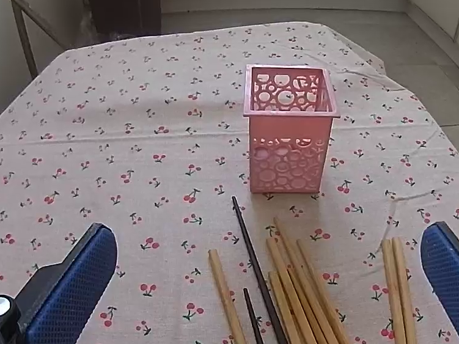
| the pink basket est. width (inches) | 2.6 |
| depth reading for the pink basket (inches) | 12.9 |
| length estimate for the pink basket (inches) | 4.7 |
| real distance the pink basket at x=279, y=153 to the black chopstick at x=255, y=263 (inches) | 3.8 |
